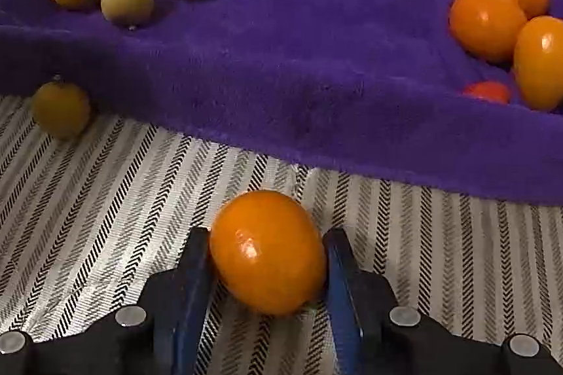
Q1. Would the orange seen at x=268, y=251 need a longer hook than the greenish fruit seen at x=61, y=109 to pull it in to the camera?
A1. No

Q2. If this photo is mirrored horizontally, which side of the greenish fruit seen at x=61, y=109 will the orange seen at x=268, y=251 be on, left or right?
A2. Left

Q3. Using a heat-style depth colormap where near is light and far is dark, would the greenish fruit seen at x=61, y=109 or the orange seen at x=268, y=251 be the darker patch? Answer the greenish fruit seen at x=61, y=109 or the orange seen at x=268, y=251.
A3. The greenish fruit

Q4. Using screen coordinates where y increases downward, is the dy needed to move a cursor from the greenish fruit seen at x=61, y=109 to the orange seen at x=268, y=251 positive or negative?
A4. Positive

Q5. Dragging the mouse pointer from the greenish fruit seen at x=61, y=109 to the orange seen at x=268, y=251 in this image, which way would it move, left or right?
A5. Right

Q6. Treating the image as a 2D array with row 0 at the bottom, is the greenish fruit seen at x=61, y=109 in a higher-numbered row than the orange seen at x=268, y=251?
A6. Yes

